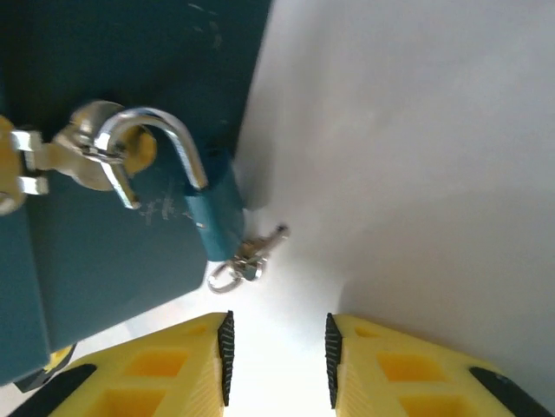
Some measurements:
Q1. To point directly at the dark-blue swirl-painted tin at pixel <104, 260>, which way does the arm need to shift in the wrist camera view, upward or downward?
A1. up

Q2. Determine the lateral and vertical displacement of the end effector required to align it with the small blue-bodied metal padlock at pixel <212, 216> in the gripper's own frame. A rough figure will do.
A2. left 2cm, up 3cm

Q3. Is the tiny thin grey metal key at pixel <249, 255> positioned less than 4cm from the arm's fingertips?
A3. yes

Q4. Does reaching the dark-blue swirl-painted tin at pixel <104, 260> mean moving the hand left or right?
A4. left

